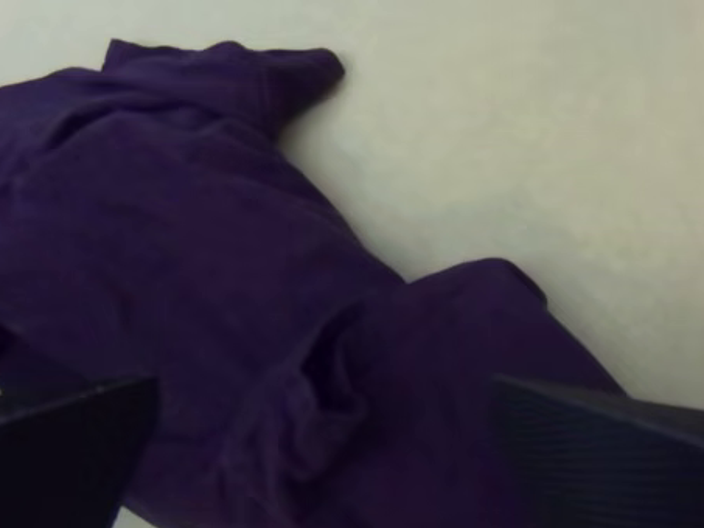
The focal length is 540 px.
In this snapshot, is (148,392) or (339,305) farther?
(339,305)

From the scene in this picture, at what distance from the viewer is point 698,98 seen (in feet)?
0.738

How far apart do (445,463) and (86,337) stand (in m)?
0.169

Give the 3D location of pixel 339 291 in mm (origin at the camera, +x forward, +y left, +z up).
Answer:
(218, 5, -11)

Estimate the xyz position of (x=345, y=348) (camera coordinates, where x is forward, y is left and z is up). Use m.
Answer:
(0.191, 0.002, -0.031)

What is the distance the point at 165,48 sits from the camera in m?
0.294

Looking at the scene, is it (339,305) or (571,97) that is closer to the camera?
(339,305)

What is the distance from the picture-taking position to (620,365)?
8.16 inches

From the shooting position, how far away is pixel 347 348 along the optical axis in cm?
19.1

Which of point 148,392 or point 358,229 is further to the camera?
point 358,229

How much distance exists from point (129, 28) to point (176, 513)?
0.308m

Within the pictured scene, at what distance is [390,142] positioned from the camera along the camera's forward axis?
25.6 cm

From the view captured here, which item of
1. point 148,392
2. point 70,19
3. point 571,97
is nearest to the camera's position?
point 148,392

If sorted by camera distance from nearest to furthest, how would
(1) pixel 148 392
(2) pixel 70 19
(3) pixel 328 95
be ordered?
(1) pixel 148 392
(3) pixel 328 95
(2) pixel 70 19

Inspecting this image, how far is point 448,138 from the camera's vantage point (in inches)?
9.85

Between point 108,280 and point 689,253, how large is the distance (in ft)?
0.891

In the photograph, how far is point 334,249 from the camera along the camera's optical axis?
0.734 feet

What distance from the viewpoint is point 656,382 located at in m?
0.201

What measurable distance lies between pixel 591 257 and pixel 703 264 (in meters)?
0.057

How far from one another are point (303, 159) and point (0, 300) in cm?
17.3

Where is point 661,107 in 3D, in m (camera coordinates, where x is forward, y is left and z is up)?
(0.229, -0.157, 0.078)

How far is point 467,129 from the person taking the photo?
249mm

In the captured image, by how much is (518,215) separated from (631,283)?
0.200 feet
